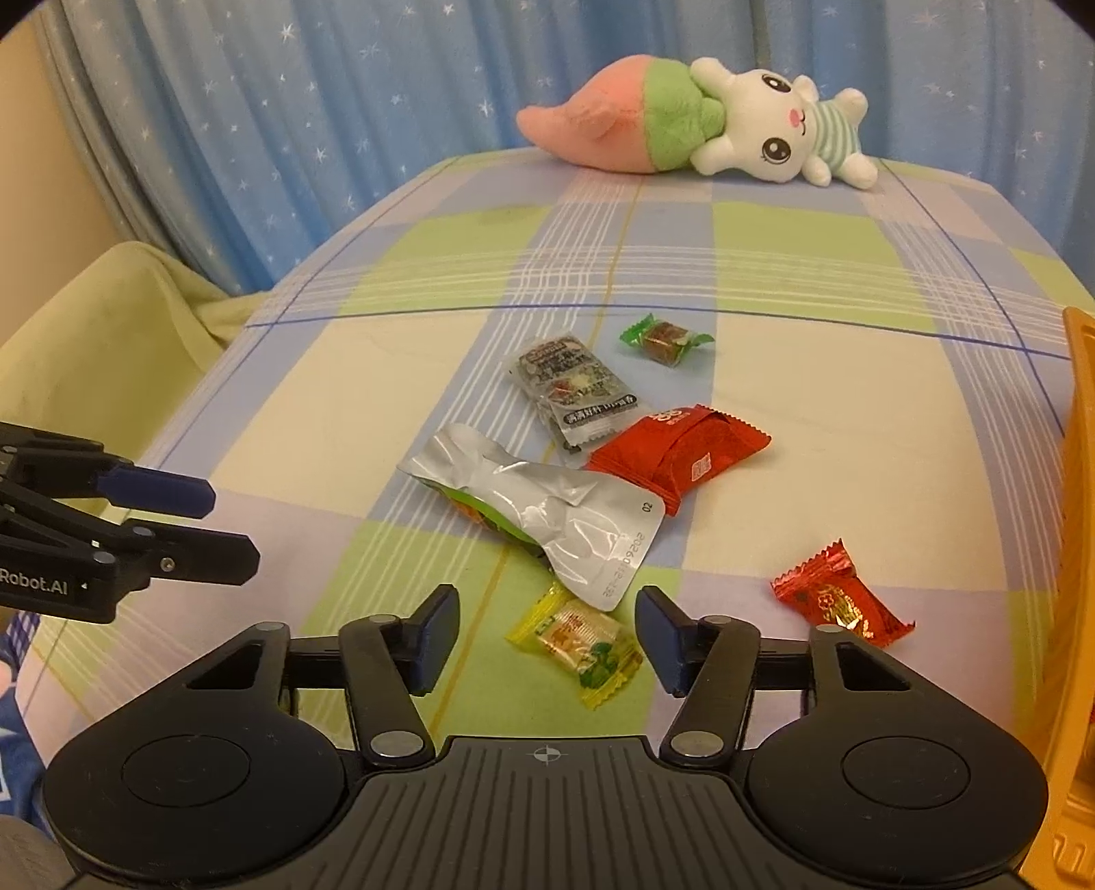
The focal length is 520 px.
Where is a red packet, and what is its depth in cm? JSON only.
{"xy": [667, 452], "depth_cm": 19.7}
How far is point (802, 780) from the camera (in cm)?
4.7
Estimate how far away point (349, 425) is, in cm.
28.9
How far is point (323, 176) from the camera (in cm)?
78.3
